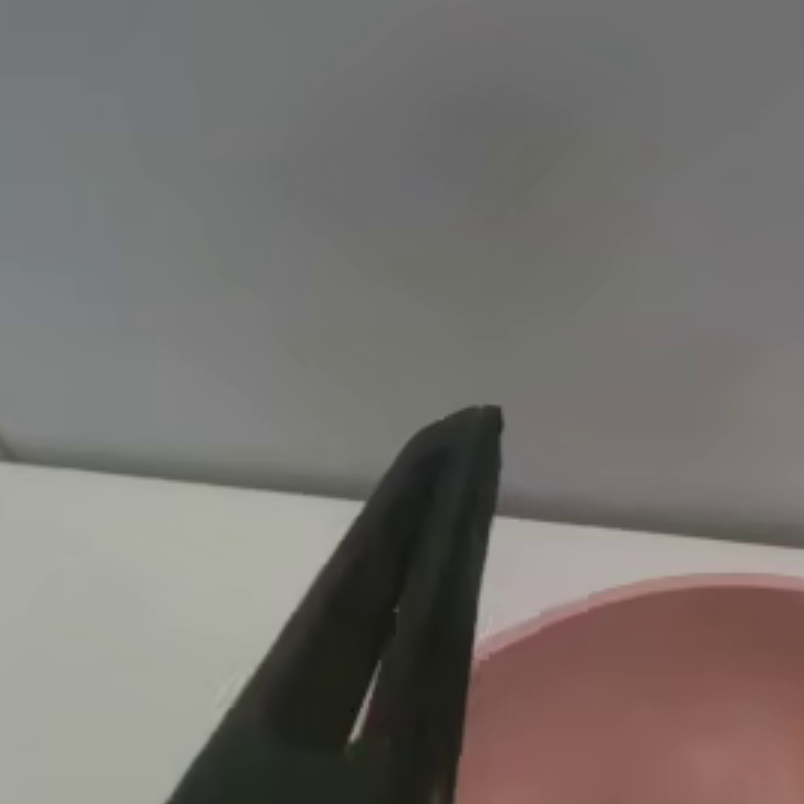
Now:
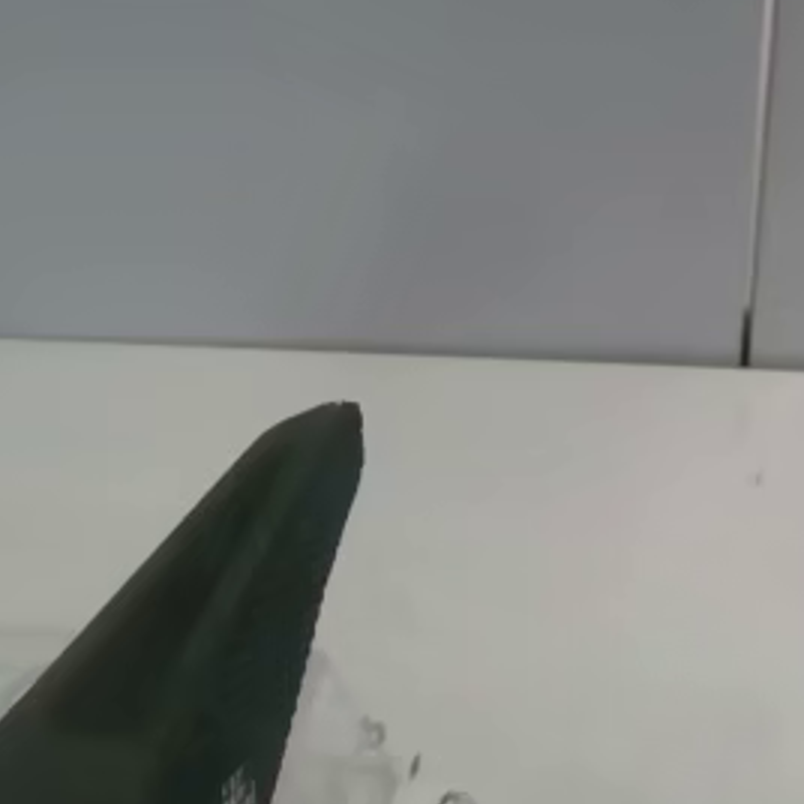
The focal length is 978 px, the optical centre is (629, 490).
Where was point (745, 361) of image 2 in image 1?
[9, 448]
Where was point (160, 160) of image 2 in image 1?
out of view
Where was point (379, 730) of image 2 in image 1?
out of view
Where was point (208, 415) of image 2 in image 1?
out of view
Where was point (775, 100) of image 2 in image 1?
out of view
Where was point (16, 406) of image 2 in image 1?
out of view
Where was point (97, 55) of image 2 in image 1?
out of view
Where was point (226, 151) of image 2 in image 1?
out of view
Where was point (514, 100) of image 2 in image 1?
out of view
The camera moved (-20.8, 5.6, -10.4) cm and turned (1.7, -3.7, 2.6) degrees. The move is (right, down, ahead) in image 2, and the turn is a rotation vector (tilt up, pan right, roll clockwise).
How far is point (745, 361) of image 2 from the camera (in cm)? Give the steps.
Same point in image 1: (9, 448)
Lens distortion: small
Corrected for the turn = (9, 448) rotated by (-1.7, 3.7, -2.6) degrees = (94, 504)
Parallax in x = 94 - 745 = -651 px
Pixels from centre = 94 - 629 = -535 px
Depth = (focal length * move right - pixels from centre * move ahead) / parallax = (978 * (-20.8) - (-535) * (-10.4)) / (-651) = (-20342.4 - 5564) / (-651) = -25906.4 / (-651) = 39.8 cm
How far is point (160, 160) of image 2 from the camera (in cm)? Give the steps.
Same point in image 1: out of view, so can't triangulate
Depth: about 34.5 cm
